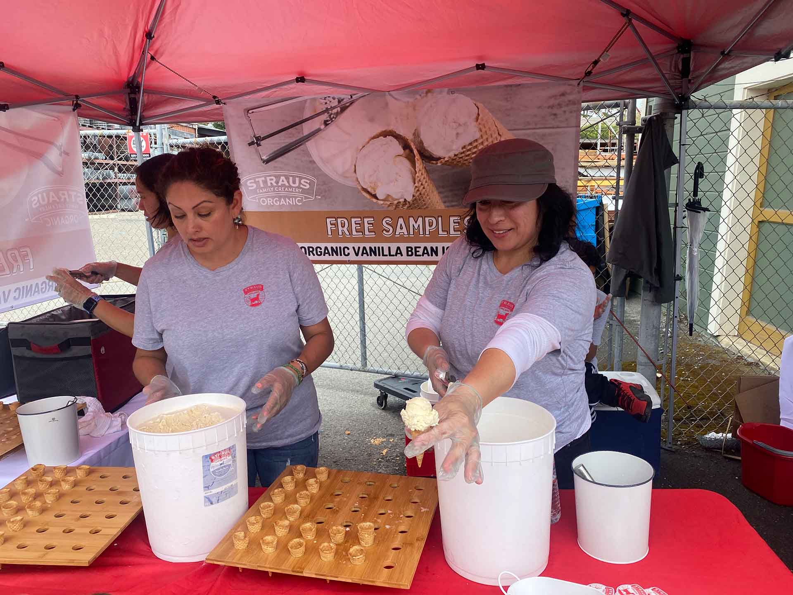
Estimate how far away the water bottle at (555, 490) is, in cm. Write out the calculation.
Edge pixels: (552, 463), (552, 524)
Physical size ≈ 14.7 cm
Size in pixels = 524 - 463 = 61 px
Focal length ≈ 570 px
Distance from the camera = focal length × physical size / size in pixels = 570 × 14.7 / 61 = 137.4 cm
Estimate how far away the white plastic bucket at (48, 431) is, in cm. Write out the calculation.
Edge pixels: (48, 397), (48, 466)
Physical size ≈ 22.1 cm
Size in pixels = 466 - 397 = 69 px
Distance from the camera = focal length × physical size / size in pixels = 570 × 22.1 / 69 = 182.6 cm
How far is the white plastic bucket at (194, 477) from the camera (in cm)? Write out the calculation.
Edge pixels: (187, 395), (187, 562)
Physical size ≈ 36.7 cm
Size in pixels = 562 - 395 = 167 px
Distance from the camera = focal length × physical size / size in pixels = 570 × 36.7 / 167 = 125.3 cm
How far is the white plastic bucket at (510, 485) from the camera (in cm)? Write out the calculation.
Edge pixels: (496, 398), (487, 585)
Physical size ≈ 36.6 cm
Size in pixels = √((496 - 487)² + (585 - 398)²) = 187 px
Distance from the camera = focal length × physical size / size in pixels = 570 × 36.6 / 187 = 111.6 cm
